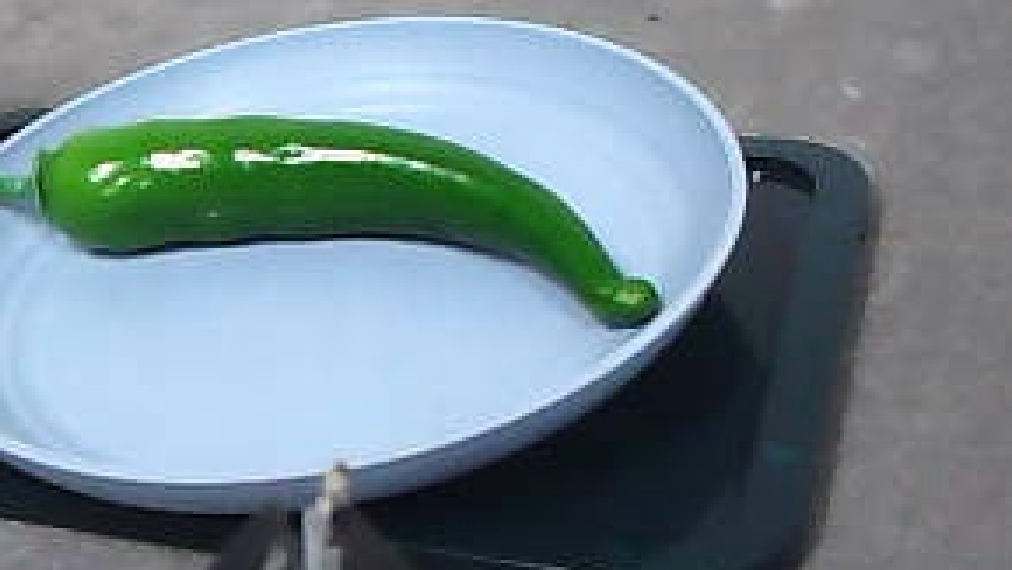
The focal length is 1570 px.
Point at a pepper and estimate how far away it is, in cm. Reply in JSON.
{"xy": [155, 183], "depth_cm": 38.8}
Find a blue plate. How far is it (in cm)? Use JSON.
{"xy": [187, 382], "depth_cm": 35.8}
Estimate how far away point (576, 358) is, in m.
0.339
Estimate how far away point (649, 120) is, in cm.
38.4
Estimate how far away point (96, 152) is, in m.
0.395
